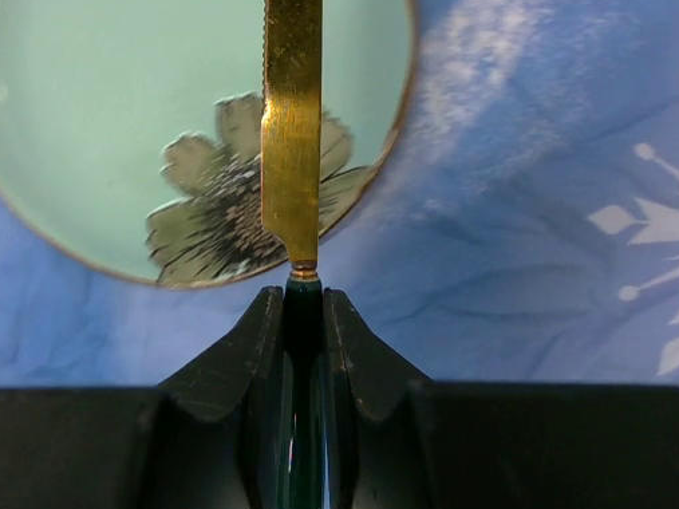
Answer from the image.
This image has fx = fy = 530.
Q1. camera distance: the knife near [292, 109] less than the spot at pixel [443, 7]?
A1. Yes

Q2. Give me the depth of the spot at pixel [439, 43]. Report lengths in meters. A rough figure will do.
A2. 0.22 meters

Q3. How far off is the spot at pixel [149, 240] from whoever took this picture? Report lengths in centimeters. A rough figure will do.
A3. 23 centimeters

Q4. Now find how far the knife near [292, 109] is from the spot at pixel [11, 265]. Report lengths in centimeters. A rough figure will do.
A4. 19 centimeters

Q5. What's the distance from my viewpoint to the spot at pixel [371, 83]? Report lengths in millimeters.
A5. 217 millimeters

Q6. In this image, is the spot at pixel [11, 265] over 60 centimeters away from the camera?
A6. No

